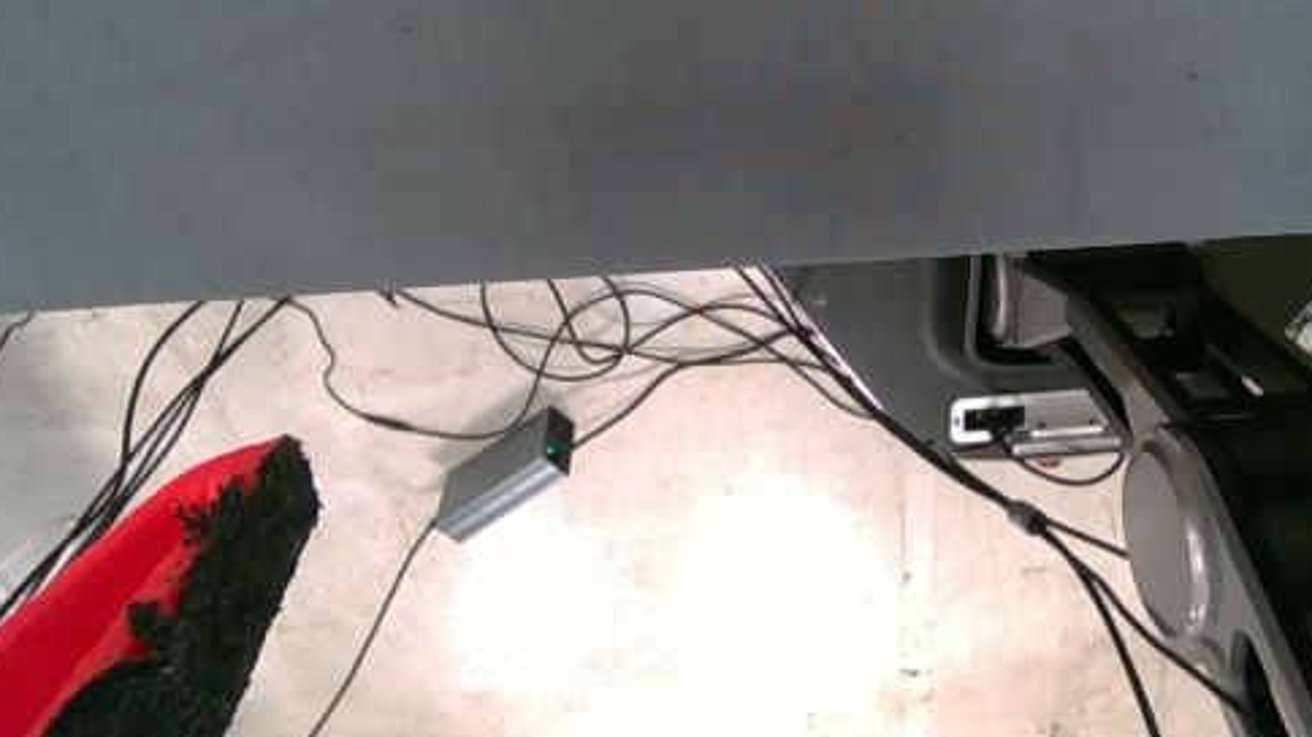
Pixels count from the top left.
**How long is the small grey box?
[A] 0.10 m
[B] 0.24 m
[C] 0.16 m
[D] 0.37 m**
[B]

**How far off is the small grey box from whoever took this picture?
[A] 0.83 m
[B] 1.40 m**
[B]

